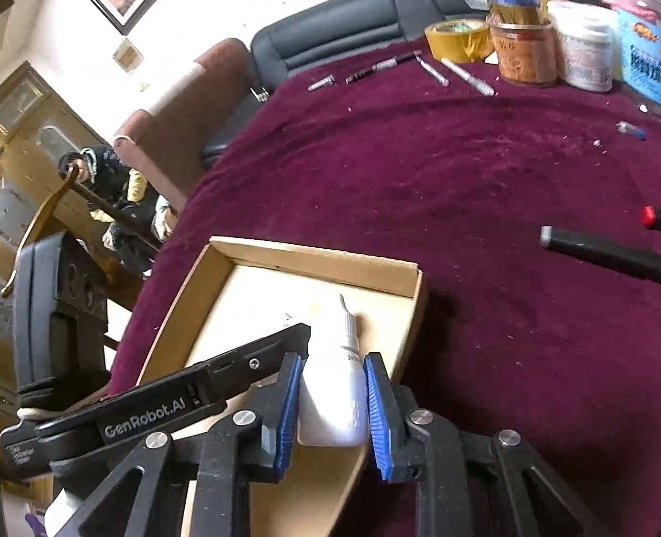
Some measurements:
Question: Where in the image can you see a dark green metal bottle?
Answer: I can't find the dark green metal bottle in this picture.

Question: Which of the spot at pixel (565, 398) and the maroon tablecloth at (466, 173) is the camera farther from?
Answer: My answer is the maroon tablecloth at (466, 173).

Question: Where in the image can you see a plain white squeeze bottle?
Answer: (334, 402)

